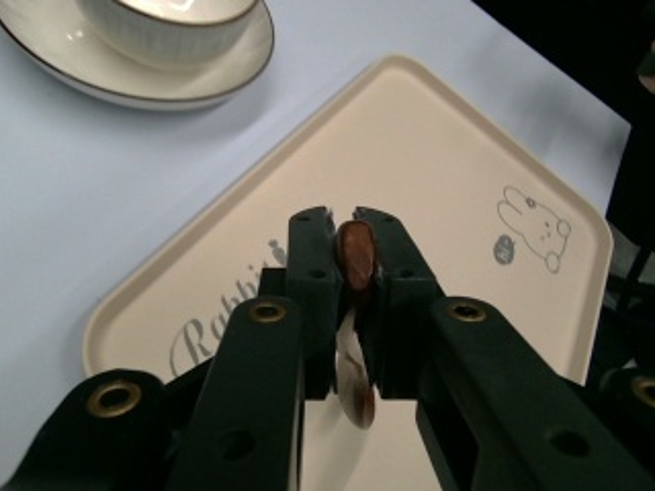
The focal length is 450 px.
- Q: distance between the spot at pixel 400,393 and the spot at pixel 142,168, in centimetres?
- 23.1 cm
- Who's farther from the camera here, the spot at pixel 265,414 or the spot at pixel 434,342?
- the spot at pixel 434,342
- what is distance of the spot at pixel 25,291 to the camera
Measure in centimetres.
- 21.0 cm
- Relative to the camera, is the spot at pixel 142,168 nearer than the spot at pixel 391,125? Yes or no?
- yes
- Need the camera-distance difference: the spot at pixel 252,189 minus the spot at pixel 400,393. Measure in centimetres.
- 19.9 cm
- The spot at pixel 25,291 to the spot at pixel 434,342, how far, in centimetres?
- 21.4 cm
